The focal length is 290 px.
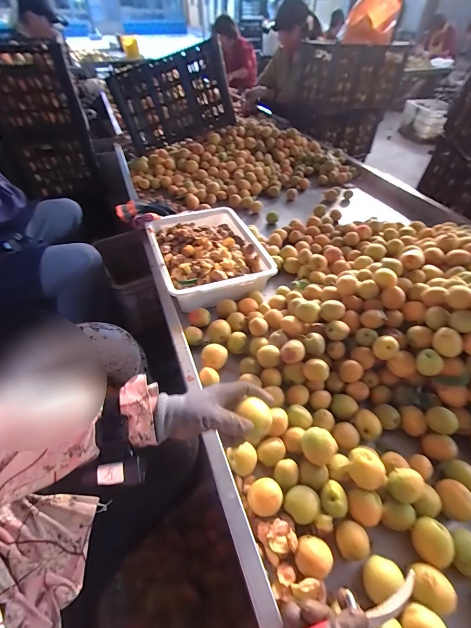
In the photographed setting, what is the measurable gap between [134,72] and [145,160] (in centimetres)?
30.6

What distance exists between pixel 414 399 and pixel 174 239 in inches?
26.82

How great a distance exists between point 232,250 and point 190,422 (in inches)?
21.66

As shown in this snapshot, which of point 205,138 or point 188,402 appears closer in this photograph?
point 188,402

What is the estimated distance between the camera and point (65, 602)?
0.342 metres

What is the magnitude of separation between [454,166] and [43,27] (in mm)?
2112

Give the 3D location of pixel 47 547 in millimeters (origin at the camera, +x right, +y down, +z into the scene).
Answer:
(-234, 290, 360)

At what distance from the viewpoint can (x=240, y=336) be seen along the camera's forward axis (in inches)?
25.11

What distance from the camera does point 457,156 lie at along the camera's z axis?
3.807ft

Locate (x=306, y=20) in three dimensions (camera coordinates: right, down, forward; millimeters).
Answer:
(415, -1702, 1684)

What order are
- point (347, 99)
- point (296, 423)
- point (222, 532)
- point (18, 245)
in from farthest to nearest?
point (347, 99), point (18, 245), point (222, 532), point (296, 423)

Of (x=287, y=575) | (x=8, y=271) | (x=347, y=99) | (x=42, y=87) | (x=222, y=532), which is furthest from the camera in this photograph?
(x=347, y=99)

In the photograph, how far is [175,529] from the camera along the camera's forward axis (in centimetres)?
61.3

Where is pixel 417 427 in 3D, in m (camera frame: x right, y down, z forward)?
(0.322, 0.201, 0.515)

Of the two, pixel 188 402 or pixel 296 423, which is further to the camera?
pixel 296 423

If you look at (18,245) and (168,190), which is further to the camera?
(168,190)

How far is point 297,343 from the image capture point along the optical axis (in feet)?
1.865

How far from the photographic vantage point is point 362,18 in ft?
4.476

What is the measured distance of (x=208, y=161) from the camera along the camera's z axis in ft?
4.221

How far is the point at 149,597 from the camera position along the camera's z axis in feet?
1.769

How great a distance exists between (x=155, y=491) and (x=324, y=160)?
1.443m

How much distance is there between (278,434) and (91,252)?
77.9cm

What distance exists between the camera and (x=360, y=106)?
170.7 centimetres
